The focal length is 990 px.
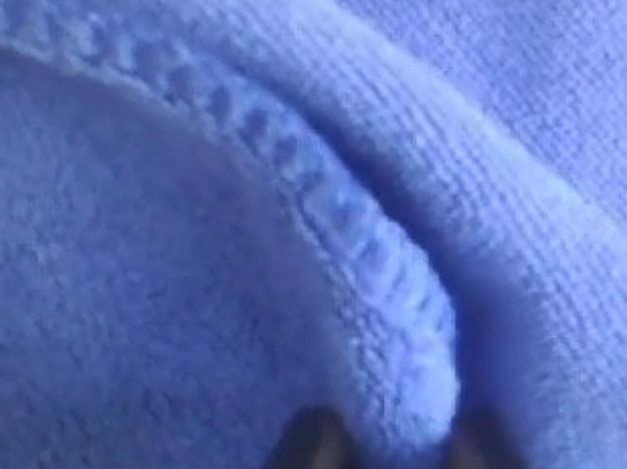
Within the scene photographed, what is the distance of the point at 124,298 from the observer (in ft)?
0.40

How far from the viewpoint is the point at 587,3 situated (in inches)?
4.63

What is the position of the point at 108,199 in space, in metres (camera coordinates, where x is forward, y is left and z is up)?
(0.124, 0.025, 0.004)

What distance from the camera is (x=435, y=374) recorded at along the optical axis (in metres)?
0.11

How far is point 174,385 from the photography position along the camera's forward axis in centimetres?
12.1

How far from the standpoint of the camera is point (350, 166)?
0.11m

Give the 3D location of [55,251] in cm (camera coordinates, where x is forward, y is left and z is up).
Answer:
(12.5, 3.1, -0.2)

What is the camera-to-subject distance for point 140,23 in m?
0.12

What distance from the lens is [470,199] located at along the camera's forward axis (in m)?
0.11

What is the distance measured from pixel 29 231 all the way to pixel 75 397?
0.069 ft

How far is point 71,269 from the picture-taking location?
0.12 metres

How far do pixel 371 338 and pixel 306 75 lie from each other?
30 millimetres

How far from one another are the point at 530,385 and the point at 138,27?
6.0cm

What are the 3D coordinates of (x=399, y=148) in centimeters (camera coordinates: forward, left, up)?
(10.8, -0.9, 0.9)

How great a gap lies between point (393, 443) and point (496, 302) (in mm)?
19

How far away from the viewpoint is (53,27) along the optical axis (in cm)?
11.8

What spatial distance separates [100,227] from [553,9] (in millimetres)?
61
